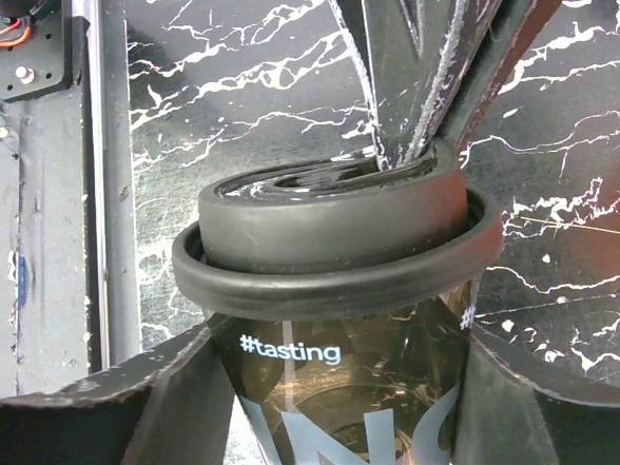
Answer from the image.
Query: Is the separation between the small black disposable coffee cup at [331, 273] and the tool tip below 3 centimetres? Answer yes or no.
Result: no
